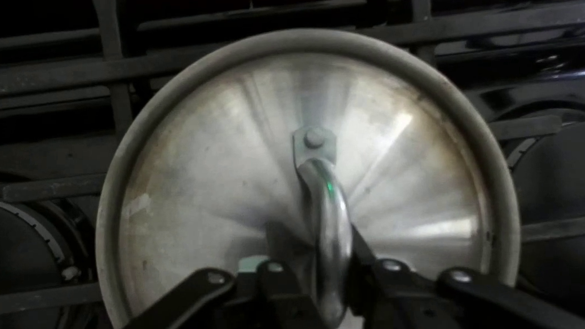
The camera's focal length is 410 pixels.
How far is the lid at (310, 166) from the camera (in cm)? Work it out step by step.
Real size ≈ 17.8 cm
Endpoints: (103, 190), (496, 145)
Apparent size = sqrt((496 - 103)^2 + (190 - 145)^2) = 396 px
Depth = focal length * real size / apparent size = 410 * 17.8 / 396 = 18.4 cm
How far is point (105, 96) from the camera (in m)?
0.239
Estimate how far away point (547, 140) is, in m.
0.232
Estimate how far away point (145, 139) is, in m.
0.182
